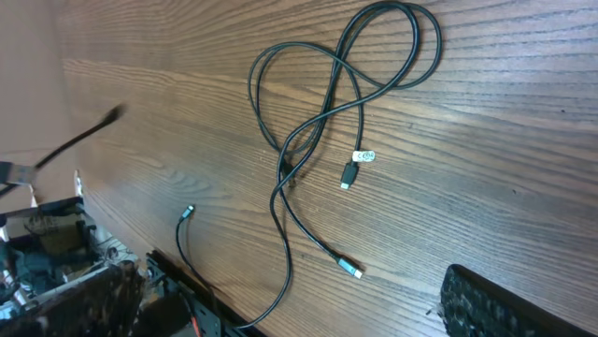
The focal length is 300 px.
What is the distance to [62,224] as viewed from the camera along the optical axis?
306.1cm

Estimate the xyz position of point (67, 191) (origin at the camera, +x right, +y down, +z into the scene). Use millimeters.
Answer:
(-636, 68, 836)

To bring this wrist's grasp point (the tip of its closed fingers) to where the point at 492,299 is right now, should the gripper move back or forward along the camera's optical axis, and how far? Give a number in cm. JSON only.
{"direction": "back", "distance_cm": 2.2}

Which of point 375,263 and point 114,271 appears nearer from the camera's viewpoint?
point 114,271

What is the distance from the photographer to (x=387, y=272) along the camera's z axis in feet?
1.003

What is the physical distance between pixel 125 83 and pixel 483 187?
1.983 ft

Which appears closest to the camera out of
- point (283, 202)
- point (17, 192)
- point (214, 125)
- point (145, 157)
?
point (283, 202)

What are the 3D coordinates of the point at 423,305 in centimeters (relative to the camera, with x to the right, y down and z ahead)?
(12.2, 13.3, 28.8)

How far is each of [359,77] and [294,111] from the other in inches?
3.33

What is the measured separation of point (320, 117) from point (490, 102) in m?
0.144

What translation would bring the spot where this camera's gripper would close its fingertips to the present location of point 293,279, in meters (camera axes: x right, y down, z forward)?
(-0.003, 0.111, 0.298)

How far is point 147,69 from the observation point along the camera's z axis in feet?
1.687

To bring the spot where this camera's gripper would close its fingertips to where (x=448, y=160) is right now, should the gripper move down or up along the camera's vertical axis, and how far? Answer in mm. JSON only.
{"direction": "up", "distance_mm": 40}

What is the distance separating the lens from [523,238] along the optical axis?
0.228m

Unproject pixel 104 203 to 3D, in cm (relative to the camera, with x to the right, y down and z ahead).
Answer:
(-49.2, 9.4, 77.1)

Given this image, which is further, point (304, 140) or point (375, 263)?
point (304, 140)

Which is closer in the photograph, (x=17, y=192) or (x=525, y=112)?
(x=525, y=112)

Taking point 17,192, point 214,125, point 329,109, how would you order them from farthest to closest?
point 17,192
point 214,125
point 329,109

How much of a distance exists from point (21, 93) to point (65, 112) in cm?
9.4

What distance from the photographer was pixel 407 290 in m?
0.296

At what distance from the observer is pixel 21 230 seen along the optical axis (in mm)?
2851

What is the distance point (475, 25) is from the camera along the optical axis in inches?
8.68

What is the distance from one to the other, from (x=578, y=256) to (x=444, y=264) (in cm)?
9.1

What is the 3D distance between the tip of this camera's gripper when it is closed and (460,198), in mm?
207

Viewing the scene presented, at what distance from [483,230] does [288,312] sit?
27.6 cm

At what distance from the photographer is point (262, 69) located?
35.5cm

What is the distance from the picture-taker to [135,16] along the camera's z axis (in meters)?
0.507
